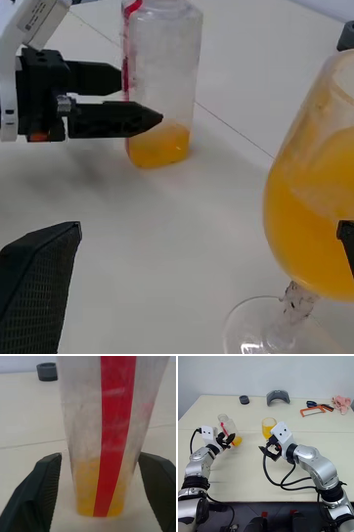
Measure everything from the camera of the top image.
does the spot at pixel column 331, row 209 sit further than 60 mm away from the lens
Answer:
yes
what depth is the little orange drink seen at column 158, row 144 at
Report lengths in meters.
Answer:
around 0.335 m
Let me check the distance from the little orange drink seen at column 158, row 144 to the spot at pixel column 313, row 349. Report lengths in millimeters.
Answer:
around 197 mm
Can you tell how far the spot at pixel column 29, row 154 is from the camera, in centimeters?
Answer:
around 34.6 cm
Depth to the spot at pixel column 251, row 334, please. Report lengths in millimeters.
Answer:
around 235 mm
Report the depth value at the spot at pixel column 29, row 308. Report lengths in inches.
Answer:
around 2.7 in
